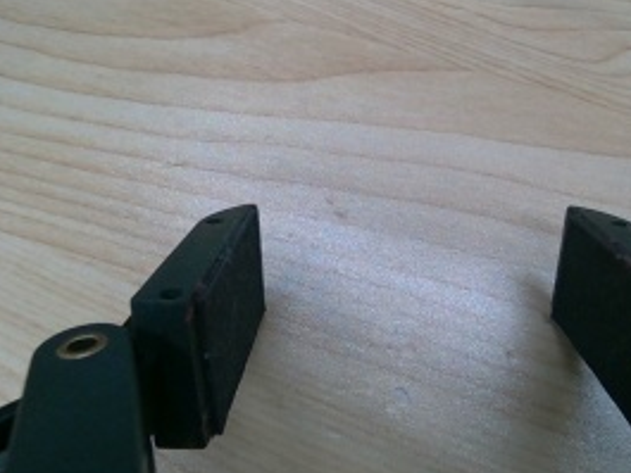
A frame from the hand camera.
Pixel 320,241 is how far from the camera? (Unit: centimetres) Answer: 11.4 cm
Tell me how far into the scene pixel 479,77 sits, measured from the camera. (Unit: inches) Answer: 5.2 in
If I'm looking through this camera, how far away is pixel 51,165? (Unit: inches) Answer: 5.1 in
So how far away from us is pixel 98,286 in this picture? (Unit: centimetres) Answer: 11.4 cm
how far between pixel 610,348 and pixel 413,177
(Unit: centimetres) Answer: 6.2 cm
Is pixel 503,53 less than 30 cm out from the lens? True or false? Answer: True
